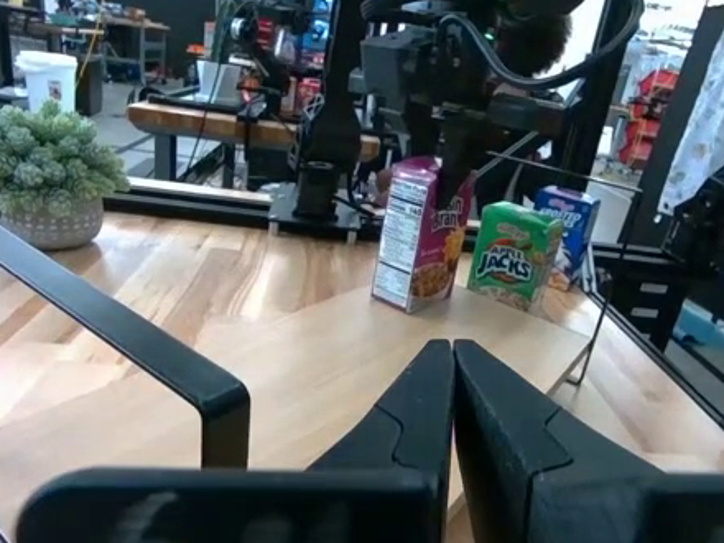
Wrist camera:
The spot at pixel (660, 272) is at a depth of 0.812 m.
The spot at pixel (650, 445) is at a depth of 0.404 m.
The spot at pixel (425, 362) is at a depth of 0.092 m.
The spot at pixel (507, 441) is at a depth of 0.065 m.
The spot at pixel (196, 426) is at a depth of 0.299 m.
The spot at pixel (719, 413) is at a depth of 0.436 m.
The actual distance between the spot at pixel (425, 362) and the spot at pixel (196, 426) is close to 0.241 m.
